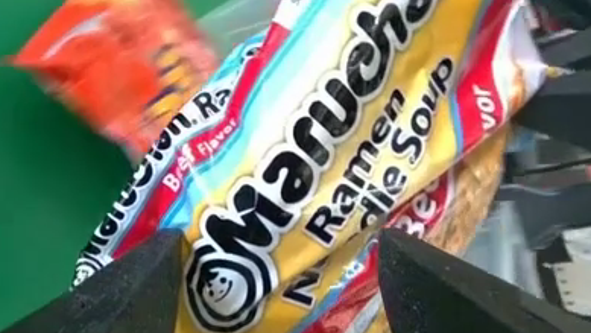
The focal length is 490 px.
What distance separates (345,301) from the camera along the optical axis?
114 millimetres

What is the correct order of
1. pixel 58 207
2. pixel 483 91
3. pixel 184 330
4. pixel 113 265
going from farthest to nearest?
pixel 58 207 → pixel 483 91 → pixel 184 330 → pixel 113 265

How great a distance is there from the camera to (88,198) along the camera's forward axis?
0.240 m

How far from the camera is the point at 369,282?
0.115m

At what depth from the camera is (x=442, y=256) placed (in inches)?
3.66

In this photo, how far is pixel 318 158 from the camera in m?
0.102

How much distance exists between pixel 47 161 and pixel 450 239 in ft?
0.601

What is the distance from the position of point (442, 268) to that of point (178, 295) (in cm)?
5.2

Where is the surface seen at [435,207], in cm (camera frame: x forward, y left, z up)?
(12.5, -3.4, -1.0)

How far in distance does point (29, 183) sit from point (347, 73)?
17.3 cm

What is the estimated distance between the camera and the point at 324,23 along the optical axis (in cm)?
10.3

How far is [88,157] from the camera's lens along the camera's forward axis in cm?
24.6

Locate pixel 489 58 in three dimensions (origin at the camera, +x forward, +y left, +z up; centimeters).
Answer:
(12.7, -4.7, 2.7)

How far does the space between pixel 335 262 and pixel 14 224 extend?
6.30 inches

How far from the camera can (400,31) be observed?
0.110 metres

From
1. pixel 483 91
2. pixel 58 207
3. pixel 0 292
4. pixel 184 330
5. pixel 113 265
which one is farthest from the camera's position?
pixel 58 207

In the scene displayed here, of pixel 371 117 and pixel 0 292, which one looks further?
pixel 0 292

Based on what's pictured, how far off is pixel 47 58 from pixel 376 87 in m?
0.145

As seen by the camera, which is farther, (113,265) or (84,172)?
(84,172)

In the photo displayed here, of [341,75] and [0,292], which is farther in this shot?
[0,292]

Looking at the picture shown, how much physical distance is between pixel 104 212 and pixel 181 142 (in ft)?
0.530

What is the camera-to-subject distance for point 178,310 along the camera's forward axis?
10.1 cm

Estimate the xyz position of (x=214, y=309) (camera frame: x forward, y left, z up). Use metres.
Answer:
(0.100, 0.017, -0.029)
